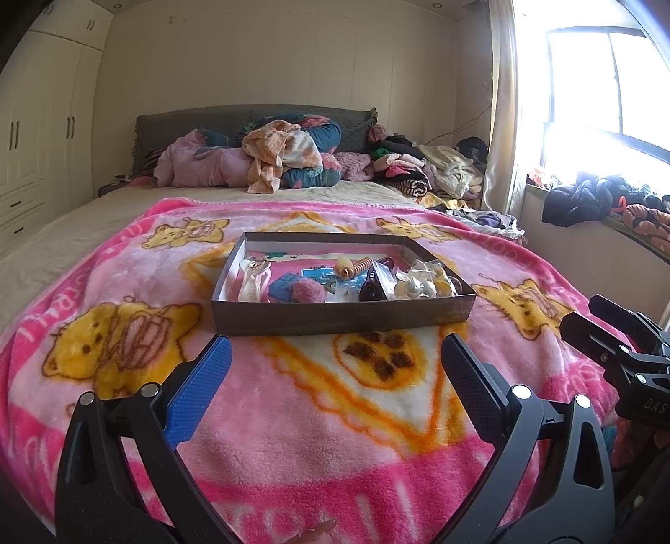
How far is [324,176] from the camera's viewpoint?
1295mm

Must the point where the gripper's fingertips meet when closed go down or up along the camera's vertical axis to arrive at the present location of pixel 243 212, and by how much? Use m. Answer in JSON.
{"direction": "up", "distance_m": 0.175}

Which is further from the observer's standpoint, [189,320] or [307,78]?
[307,78]

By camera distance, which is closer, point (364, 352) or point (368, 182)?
point (364, 352)

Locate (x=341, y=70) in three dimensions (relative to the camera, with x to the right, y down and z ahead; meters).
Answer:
(0.068, -1.814, 1.891)

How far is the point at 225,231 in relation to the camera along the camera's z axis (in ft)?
1.73

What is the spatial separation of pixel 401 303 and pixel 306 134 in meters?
1.24

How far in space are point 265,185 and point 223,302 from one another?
3.308 feet

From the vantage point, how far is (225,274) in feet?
0.96

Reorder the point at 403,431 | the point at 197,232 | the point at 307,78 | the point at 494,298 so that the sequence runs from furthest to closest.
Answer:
the point at 307,78, the point at 197,232, the point at 494,298, the point at 403,431

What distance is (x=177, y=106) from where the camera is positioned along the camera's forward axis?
5.576 feet

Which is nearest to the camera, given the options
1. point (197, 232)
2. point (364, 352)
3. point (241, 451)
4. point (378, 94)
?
point (241, 451)

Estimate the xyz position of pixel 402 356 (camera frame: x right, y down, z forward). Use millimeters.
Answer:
(66, 88, 237)

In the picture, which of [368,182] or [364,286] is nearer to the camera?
[364,286]

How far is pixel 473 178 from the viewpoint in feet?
5.44

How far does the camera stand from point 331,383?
7.90 inches

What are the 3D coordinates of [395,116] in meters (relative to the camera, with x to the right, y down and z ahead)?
(0.595, -1.472, 2.170)

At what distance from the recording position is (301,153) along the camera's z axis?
1.21m

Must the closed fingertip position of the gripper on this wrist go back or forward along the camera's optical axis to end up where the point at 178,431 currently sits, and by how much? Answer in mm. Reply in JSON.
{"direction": "back", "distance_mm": 73}

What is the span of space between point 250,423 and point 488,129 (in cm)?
238.7

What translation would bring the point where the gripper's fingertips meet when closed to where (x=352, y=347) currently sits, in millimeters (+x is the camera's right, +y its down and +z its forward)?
(18, 44, 111)

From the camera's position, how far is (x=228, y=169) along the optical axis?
3.846 feet

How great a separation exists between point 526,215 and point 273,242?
6.292 feet

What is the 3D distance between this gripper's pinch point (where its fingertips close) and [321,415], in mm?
89

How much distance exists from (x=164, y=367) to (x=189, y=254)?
276 millimetres

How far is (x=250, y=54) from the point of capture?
5.422 ft

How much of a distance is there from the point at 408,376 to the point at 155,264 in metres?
0.41
